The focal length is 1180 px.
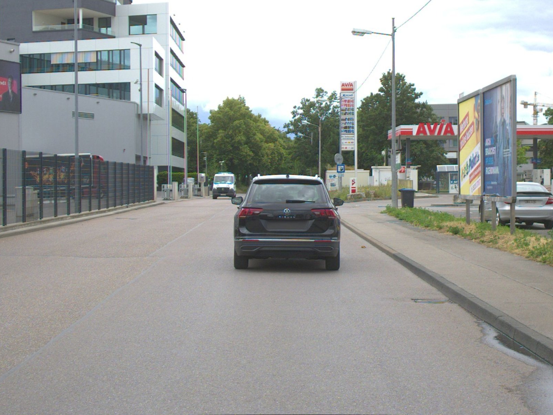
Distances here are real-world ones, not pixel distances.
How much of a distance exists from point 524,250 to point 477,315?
9331mm

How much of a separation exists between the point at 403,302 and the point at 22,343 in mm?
5856

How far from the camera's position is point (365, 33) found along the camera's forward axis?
163 ft

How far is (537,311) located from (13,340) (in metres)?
5.64

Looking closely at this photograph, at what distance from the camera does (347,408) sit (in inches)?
312

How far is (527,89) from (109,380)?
18306 millimetres

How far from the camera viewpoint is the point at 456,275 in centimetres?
1778

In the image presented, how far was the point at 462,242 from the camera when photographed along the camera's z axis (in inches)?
1049

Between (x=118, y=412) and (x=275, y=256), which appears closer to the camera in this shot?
(x=118, y=412)

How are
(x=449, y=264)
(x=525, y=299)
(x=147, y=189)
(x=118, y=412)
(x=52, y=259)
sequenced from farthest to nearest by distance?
(x=147, y=189) > (x=52, y=259) > (x=449, y=264) > (x=525, y=299) > (x=118, y=412)

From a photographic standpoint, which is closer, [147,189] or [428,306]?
[428,306]

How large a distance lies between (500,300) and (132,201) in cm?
4335

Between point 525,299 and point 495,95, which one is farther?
point 495,95

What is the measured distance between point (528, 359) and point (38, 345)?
440cm

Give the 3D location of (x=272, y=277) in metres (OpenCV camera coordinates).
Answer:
(-0.06, 1.09, 18.56)

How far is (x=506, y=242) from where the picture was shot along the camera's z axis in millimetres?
24843

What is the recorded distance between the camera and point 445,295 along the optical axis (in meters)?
16.3

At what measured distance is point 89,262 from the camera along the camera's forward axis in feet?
71.9

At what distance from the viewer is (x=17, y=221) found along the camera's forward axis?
106 ft

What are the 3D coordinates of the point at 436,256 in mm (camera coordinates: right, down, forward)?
(3003, 920, 22199)

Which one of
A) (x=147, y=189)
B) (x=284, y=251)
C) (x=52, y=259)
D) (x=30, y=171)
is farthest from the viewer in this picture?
(x=147, y=189)

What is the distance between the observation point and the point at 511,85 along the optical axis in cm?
2707

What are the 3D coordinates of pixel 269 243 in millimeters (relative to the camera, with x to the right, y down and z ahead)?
(-117, 571, 18688)
